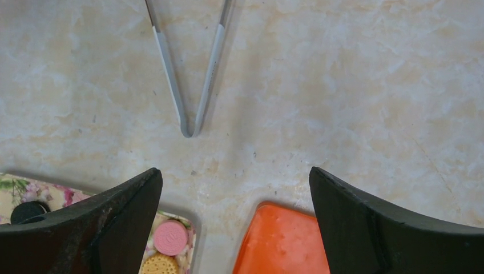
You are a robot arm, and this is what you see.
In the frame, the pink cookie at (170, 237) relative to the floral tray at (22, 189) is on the right.
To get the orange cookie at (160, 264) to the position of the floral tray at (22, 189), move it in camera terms 19.6 cm left, 9.1 cm up and 1.9 cm forward.
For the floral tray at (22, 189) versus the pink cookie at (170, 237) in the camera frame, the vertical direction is up.
